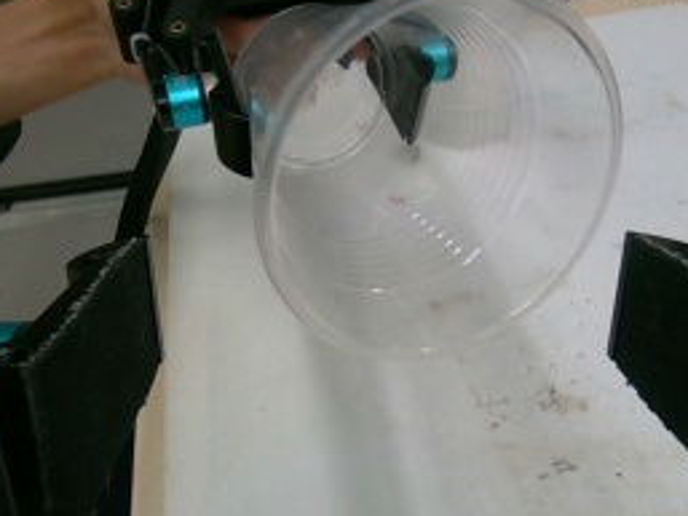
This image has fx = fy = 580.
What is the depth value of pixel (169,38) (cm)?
17.0 cm
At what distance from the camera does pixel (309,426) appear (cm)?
26.2 cm
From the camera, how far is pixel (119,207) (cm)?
170.0 cm
